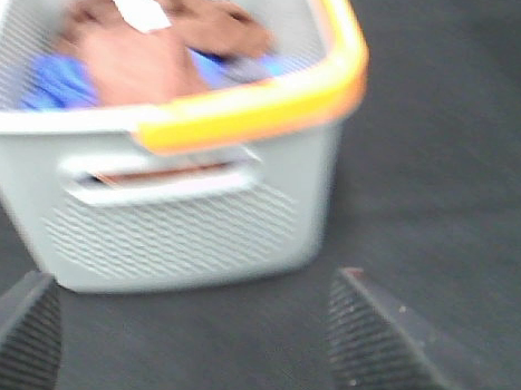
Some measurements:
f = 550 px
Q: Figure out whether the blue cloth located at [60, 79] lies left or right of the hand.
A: left
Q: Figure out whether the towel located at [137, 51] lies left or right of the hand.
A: left
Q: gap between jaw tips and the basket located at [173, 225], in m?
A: 0.258
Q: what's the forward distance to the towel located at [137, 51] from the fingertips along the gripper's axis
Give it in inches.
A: 15.4
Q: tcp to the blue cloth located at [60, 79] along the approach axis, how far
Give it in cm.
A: 41.3
